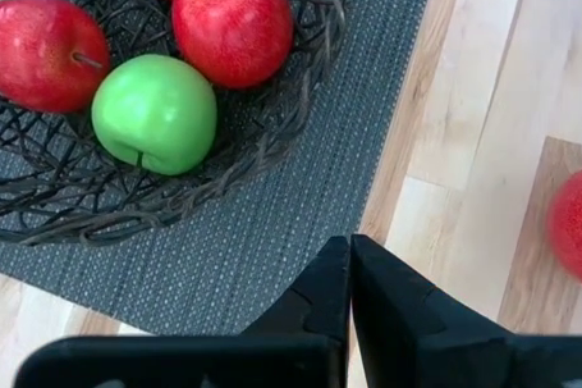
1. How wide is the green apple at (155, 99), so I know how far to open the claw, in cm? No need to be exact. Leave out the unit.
7
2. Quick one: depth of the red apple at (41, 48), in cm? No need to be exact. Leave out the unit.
27
